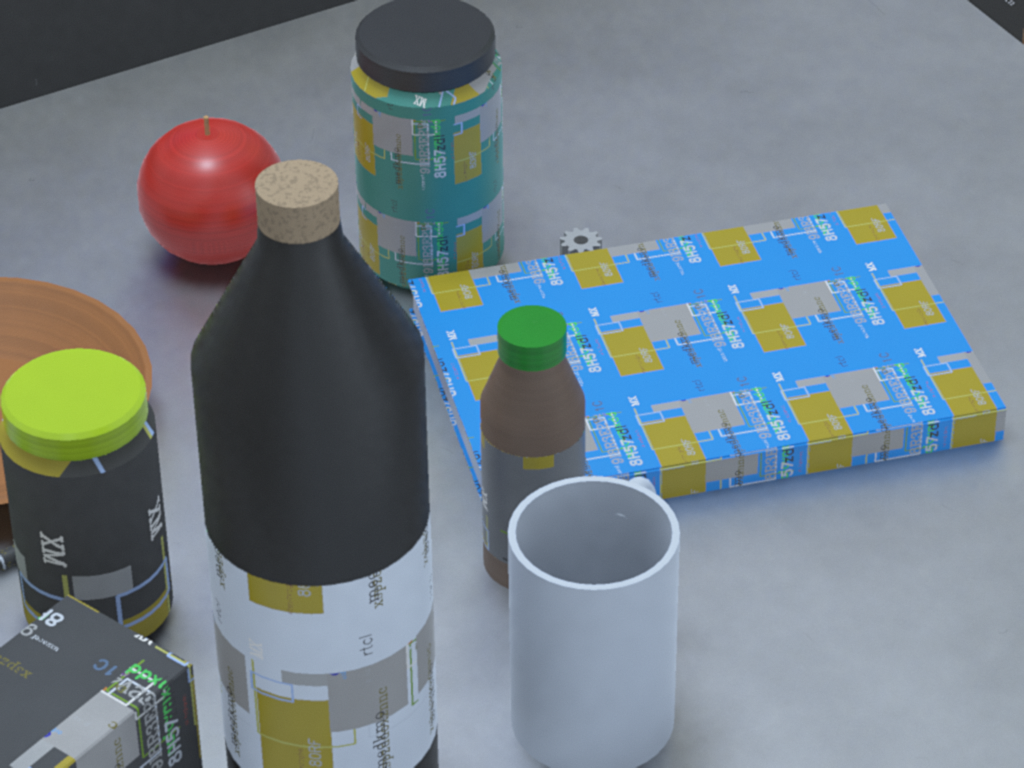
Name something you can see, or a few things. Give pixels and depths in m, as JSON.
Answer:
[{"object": "book", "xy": [730, 351], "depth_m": 1.564}, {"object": "mug", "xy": [593, 635], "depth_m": 1.320}]

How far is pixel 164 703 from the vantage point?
1.319 m

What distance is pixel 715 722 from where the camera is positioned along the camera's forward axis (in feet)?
4.577

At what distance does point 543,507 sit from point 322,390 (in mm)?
196

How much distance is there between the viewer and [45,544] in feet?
4.558

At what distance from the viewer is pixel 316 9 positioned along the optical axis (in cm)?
199.0

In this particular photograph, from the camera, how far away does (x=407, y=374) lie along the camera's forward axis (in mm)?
1205

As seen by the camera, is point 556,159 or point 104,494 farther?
point 556,159

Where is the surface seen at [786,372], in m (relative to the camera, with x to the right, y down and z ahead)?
(0.131, -0.005, 1.551)

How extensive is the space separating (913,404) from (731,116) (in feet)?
0.918

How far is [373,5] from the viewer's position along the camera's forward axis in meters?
1.845

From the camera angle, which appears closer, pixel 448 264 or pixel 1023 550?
pixel 1023 550

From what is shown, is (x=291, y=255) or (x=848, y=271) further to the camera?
(x=848, y=271)

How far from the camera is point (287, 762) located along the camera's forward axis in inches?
51.10

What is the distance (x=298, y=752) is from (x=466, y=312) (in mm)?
354

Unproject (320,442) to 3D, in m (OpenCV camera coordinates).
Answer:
(-0.070, 0.021, 1.191)

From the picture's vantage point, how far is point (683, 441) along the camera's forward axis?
1512 mm

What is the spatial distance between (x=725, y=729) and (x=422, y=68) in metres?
0.363
